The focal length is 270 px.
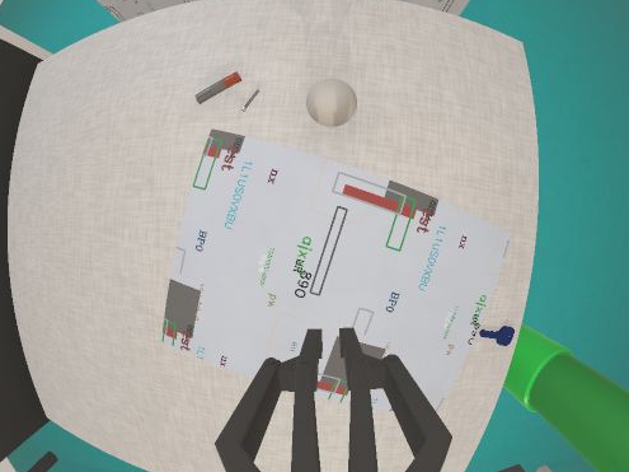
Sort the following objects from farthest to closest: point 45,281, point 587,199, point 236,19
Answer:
point 587,199
point 45,281
point 236,19

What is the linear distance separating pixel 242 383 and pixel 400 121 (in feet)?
0.930

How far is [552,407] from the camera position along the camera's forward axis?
163 millimetres

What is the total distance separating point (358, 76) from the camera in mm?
218

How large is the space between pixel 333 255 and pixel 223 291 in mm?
102

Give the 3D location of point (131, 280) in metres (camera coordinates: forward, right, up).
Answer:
(0.232, -0.185, -0.041)

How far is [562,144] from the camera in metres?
0.792

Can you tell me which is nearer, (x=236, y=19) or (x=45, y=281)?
(x=236, y=19)

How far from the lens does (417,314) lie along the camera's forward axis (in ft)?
0.739

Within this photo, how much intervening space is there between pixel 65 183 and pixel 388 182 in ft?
1.181

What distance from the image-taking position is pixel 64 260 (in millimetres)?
235

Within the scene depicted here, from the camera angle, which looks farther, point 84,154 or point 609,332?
point 609,332

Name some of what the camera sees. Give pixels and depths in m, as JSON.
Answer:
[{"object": "ball", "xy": [332, 102], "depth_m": 0.182}, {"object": "battery", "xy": [217, 87], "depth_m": 0.212}, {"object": "key", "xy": [500, 335], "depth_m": 0.221}]

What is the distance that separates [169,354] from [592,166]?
162.2 cm

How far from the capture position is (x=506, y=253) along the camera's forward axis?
0.220 m

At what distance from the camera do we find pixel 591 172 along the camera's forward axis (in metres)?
0.789

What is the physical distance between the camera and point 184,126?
22.4 cm

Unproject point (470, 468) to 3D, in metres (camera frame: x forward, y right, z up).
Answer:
(0.869, 0.790, -1.170)
